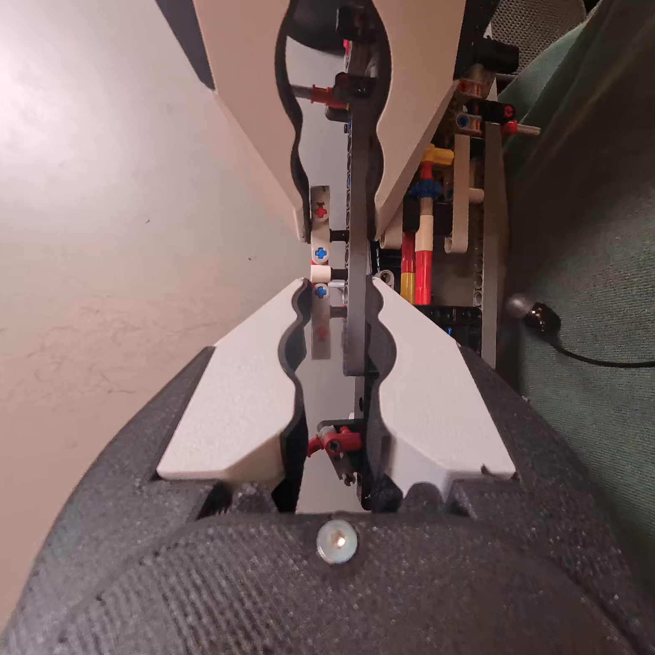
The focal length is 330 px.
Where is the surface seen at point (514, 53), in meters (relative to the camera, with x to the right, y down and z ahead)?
(0.086, -0.125, 0.143)

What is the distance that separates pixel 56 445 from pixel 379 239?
19.6 centimetres

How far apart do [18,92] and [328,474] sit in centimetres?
26.9

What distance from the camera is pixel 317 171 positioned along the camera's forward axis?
195 millimetres

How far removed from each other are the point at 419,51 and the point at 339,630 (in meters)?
0.124

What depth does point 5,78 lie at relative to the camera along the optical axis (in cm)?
18.1

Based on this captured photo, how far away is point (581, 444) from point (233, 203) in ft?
0.665

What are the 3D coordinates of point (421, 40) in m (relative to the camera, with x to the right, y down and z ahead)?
(0.026, -0.077, 0.085)

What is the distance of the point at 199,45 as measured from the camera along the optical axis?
0.285 ft

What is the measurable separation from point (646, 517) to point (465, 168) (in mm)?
146

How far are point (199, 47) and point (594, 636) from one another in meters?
0.139

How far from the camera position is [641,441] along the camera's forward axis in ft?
0.360

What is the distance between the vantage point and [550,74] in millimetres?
173

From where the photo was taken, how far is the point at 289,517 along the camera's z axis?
5.5 cm

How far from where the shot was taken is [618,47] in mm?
119

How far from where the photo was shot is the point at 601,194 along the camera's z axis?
0.398ft

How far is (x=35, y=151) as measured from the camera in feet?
0.599

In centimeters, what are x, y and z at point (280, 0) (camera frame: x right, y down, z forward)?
(-1.1, -8.2, 8.0)
